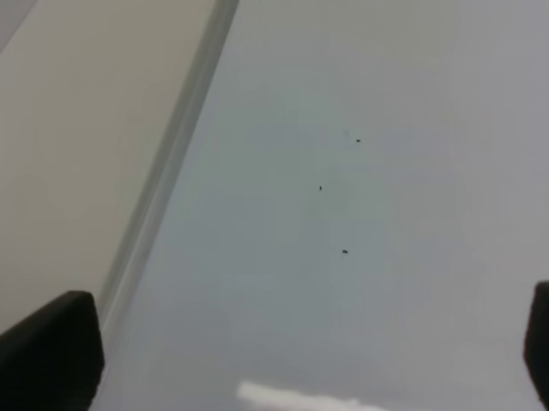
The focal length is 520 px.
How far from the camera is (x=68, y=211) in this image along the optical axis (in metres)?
0.40

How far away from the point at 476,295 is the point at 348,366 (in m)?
0.11

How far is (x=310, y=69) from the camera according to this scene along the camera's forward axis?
49.8cm

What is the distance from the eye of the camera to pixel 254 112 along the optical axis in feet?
1.55

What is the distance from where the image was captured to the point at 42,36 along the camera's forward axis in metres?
0.52

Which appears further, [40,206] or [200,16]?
[200,16]

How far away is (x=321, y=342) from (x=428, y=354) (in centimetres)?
7.2

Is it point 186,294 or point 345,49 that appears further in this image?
point 345,49

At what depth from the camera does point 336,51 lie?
0.51m

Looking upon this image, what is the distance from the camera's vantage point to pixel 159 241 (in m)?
0.39

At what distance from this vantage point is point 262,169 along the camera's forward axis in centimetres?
43.8

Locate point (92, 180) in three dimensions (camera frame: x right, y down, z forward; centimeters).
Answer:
(-14.6, -1.8, 42.2)

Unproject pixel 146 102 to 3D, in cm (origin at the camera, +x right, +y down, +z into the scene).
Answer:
(-11.5, -9.1, 47.5)

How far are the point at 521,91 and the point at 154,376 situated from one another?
1.307ft

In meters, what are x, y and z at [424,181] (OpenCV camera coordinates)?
(0.124, -0.018, 0.433)

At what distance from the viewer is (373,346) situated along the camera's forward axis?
0.35 metres

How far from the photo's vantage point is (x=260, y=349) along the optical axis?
0.35m

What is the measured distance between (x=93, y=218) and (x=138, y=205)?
0.04m

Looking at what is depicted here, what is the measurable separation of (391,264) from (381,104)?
0.523 ft

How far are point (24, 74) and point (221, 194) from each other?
0.758 feet

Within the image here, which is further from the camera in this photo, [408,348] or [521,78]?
[521,78]
